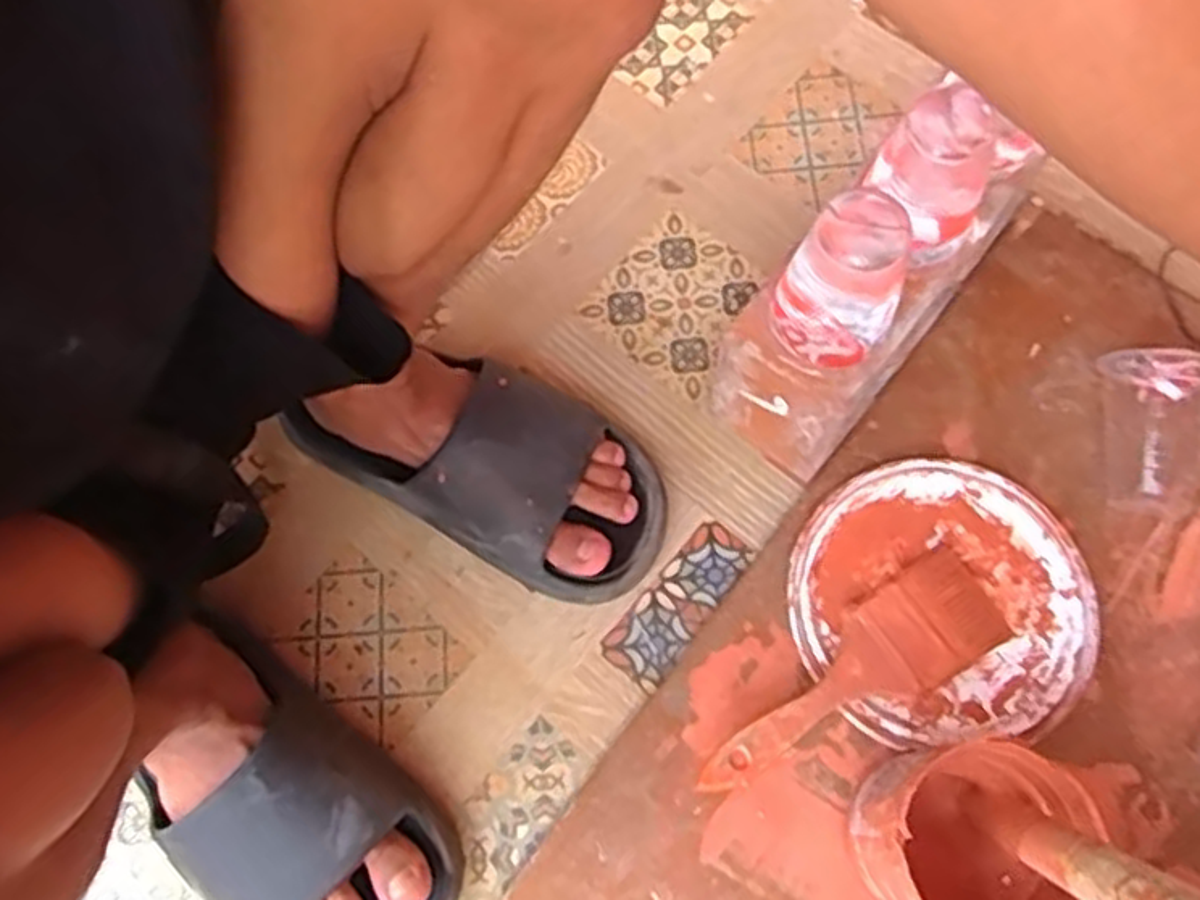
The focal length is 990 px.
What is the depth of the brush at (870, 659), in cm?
57.1
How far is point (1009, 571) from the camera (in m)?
0.588
